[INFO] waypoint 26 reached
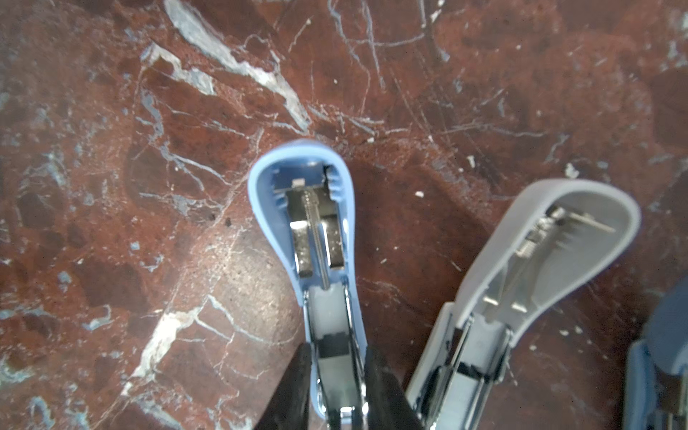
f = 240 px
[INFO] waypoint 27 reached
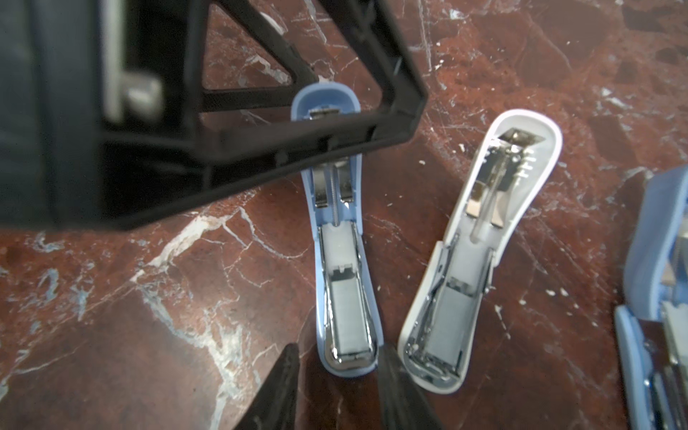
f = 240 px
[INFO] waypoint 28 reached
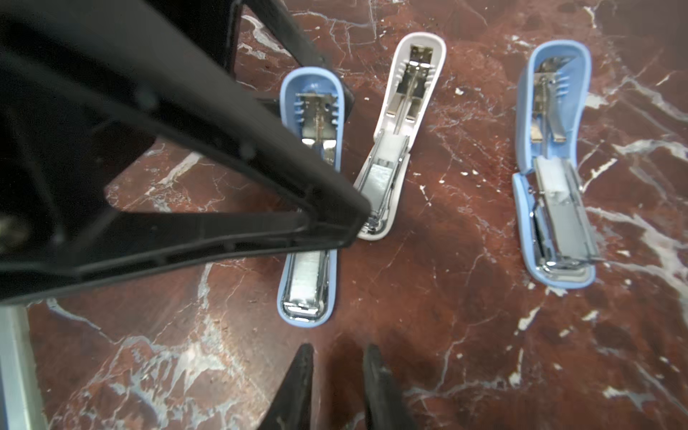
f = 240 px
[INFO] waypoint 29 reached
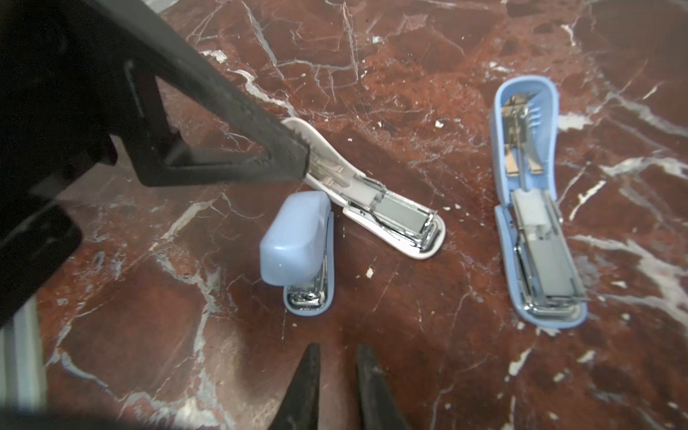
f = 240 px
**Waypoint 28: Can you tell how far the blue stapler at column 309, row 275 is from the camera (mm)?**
Maybe 114 mm.

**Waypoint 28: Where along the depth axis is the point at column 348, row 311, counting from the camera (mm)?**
119 mm, roughly.

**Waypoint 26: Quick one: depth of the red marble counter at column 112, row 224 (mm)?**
That's 113 mm.

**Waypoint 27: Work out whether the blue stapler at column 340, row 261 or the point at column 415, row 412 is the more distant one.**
The blue stapler at column 340, row 261, by depth.

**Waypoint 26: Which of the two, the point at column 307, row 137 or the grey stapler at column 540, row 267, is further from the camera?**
The point at column 307, row 137 is the more distant one.

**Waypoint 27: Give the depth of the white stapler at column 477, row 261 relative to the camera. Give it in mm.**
Its depth is about 104 mm.

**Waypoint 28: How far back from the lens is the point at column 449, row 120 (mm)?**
Depth: 162 mm.

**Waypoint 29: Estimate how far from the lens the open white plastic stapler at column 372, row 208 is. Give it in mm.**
Roughly 137 mm.

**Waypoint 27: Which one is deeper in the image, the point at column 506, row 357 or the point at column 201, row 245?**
The point at column 201, row 245, by depth.

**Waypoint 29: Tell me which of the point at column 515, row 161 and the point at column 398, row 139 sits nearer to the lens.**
The point at column 515, row 161 is closest.

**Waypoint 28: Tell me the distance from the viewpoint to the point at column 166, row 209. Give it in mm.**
The camera is 155 mm from the point at column 166, row 209.

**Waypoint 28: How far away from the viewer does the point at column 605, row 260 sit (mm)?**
It's roughly 117 mm from the lens.

